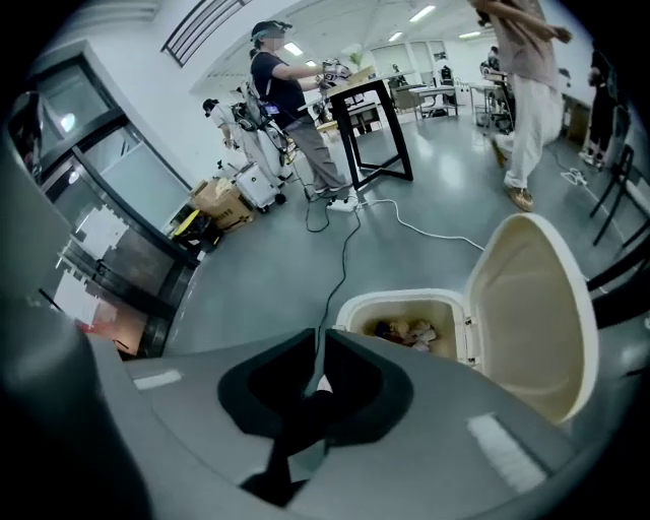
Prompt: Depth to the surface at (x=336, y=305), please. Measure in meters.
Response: It's 0.736 m away.

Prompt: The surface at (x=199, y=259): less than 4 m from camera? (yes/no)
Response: Yes.

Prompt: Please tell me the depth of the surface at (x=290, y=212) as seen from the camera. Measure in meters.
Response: 1.455 m, roughly.

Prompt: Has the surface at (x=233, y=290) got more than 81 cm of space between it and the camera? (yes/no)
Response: Yes.

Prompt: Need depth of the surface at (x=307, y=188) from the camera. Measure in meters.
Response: Close to 1.615 m.

